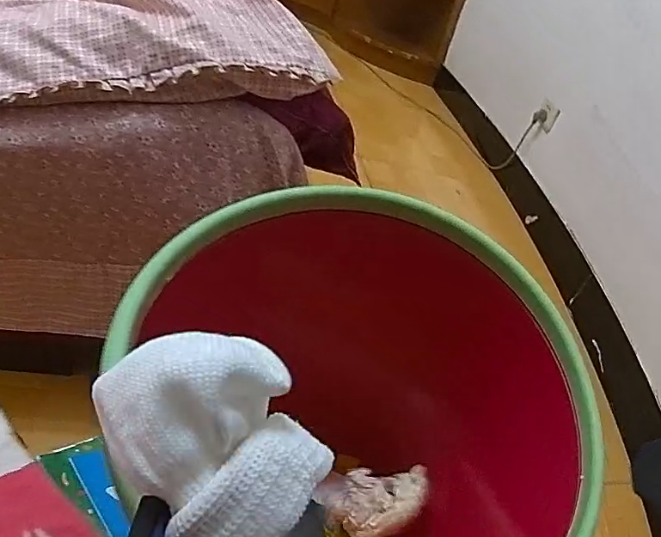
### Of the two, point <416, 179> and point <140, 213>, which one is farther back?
point <416, 179>

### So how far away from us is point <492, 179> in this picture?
66.3 inches

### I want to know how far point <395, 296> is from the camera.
13.2 inches

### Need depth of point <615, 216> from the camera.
45.8 inches

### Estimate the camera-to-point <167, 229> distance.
22.4 inches

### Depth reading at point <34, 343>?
26.1 inches

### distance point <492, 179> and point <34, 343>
57.2 inches

